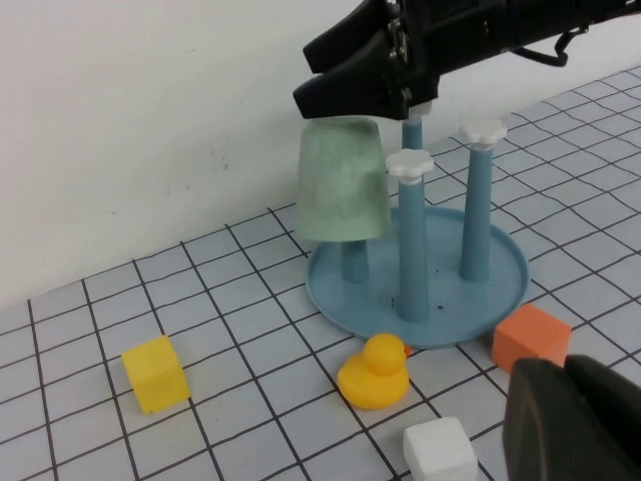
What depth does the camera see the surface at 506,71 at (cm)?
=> 78.2 cm
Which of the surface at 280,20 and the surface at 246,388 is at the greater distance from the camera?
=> the surface at 280,20
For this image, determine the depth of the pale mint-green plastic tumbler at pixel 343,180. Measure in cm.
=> 46.6 cm
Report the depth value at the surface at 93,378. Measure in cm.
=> 49.0 cm
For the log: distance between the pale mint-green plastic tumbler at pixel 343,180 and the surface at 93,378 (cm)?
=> 25.3 cm
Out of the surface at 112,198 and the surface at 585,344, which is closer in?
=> the surface at 585,344
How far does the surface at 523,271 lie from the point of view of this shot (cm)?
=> 53.5 cm
